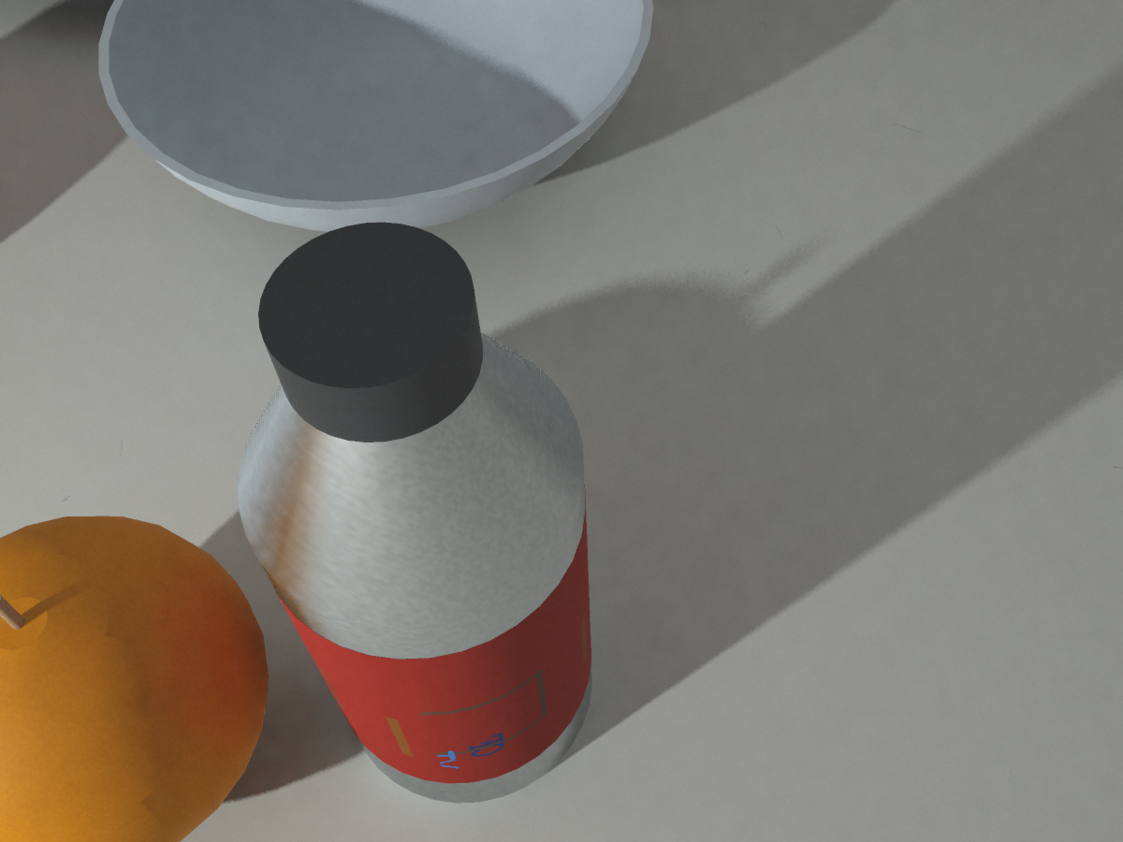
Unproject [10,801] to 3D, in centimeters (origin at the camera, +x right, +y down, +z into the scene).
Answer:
(-9.9, 6.8, 20.5)

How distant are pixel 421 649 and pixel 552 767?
0.292 ft

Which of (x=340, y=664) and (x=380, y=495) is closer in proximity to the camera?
(x=380, y=495)

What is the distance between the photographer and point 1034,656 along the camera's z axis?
0.27 metres

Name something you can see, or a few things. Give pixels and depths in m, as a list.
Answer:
- bowl (367,98): 0.388 m

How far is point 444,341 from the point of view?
154mm

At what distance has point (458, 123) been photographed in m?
0.38

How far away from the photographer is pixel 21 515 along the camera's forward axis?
0.30m

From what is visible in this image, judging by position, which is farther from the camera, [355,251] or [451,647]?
[451,647]

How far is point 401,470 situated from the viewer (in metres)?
0.17

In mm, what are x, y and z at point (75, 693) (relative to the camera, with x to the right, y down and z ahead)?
(-88, 49, 207)

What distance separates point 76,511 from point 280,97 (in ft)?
0.53

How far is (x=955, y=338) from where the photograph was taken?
1.070 feet

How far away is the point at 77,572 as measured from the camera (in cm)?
21.9

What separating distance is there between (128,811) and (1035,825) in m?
0.19

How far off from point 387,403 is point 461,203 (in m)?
0.17

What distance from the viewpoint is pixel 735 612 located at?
0.922 ft

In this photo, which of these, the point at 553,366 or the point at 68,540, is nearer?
the point at 68,540
